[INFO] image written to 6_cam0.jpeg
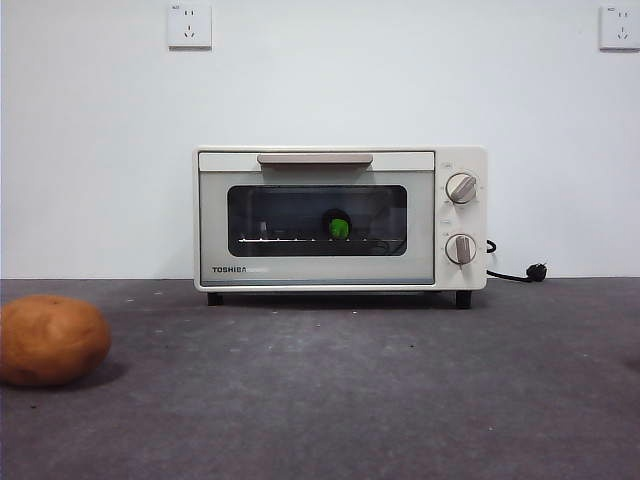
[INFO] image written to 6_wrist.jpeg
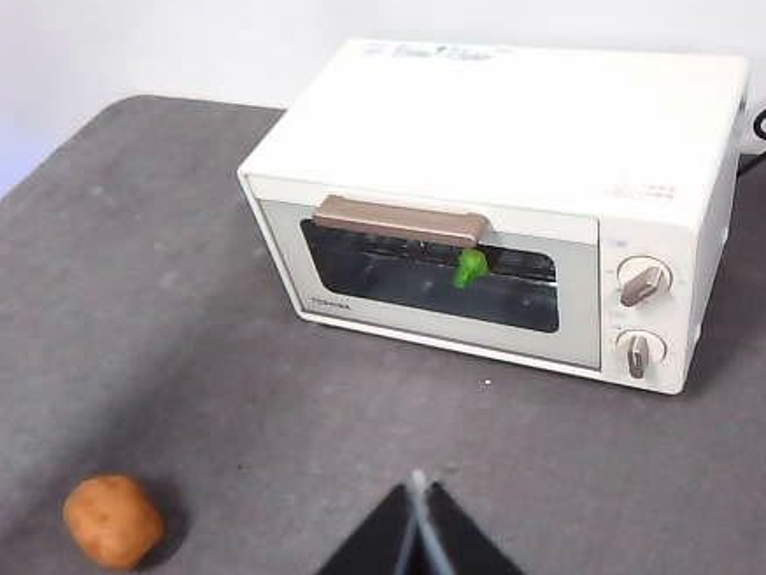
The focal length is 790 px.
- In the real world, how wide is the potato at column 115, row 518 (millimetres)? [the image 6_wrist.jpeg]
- 83 millimetres
